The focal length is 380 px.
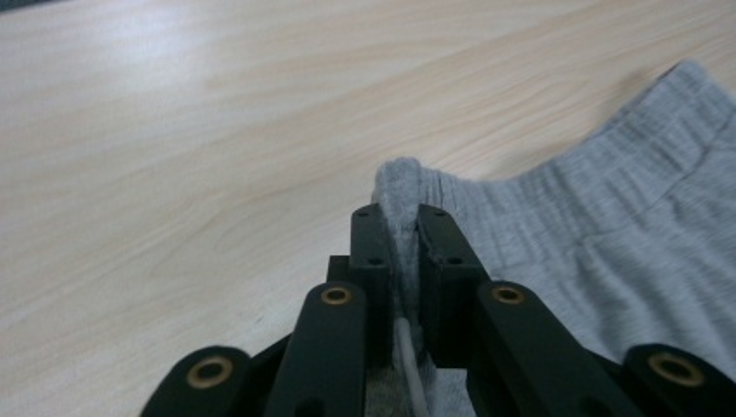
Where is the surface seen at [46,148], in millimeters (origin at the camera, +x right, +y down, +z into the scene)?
(-148, -28, 171)

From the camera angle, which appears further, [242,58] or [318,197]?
[242,58]

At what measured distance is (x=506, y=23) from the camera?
0.251m

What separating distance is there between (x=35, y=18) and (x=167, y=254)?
15.5 cm

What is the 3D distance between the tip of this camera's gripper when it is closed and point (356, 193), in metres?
0.074

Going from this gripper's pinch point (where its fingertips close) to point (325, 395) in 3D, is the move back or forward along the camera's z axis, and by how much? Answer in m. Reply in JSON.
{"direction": "back", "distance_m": 0.064}

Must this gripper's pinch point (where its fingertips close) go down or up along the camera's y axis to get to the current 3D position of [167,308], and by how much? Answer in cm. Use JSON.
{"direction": "down", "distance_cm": 3.3}

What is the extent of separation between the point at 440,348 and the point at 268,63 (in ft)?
0.604

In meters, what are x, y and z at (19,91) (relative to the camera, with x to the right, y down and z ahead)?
(-0.168, -0.057, 0.180)

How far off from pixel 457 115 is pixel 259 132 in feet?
0.357

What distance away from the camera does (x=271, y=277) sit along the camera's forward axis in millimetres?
163

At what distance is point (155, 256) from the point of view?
159 millimetres

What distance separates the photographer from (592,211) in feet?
0.605

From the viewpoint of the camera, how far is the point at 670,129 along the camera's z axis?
21.0 cm

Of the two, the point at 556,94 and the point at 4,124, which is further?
the point at 556,94

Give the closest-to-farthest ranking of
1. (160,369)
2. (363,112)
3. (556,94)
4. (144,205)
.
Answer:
(160,369) < (144,205) < (363,112) < (556,94)

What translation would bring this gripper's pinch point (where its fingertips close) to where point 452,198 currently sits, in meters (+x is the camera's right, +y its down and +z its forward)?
(0.031, -0.012, 0.069)

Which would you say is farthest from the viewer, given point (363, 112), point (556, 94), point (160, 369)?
point (556, 94)

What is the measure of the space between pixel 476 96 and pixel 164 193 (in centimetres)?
17.5

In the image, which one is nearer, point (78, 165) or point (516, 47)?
point (78, 165)

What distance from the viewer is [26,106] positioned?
6.99 inches

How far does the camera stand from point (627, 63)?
25.2 centimetres

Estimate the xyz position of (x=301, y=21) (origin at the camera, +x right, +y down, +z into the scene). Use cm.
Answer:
(-4.0, -11.2, 22.5)

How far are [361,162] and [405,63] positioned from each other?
75 millimetres

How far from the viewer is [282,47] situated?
0.704ft

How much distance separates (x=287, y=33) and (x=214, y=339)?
0.170m

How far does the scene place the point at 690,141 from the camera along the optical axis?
0.208 metres
